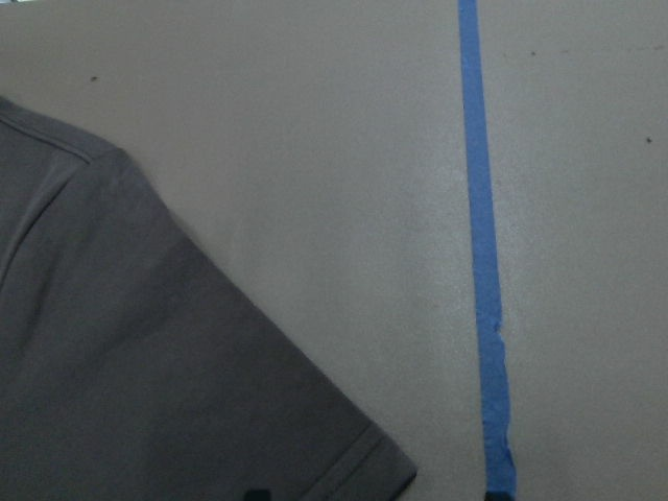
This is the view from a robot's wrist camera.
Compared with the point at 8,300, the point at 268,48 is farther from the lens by 5.9 centimetres.
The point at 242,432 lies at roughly 18.3 centimetres from the camera.
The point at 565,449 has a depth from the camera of 16.8 centimetres.
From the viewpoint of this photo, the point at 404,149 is 23.5 centimetres away.
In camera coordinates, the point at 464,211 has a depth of 21.5 centimetres.
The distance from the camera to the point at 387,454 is 17.3 centimetres.
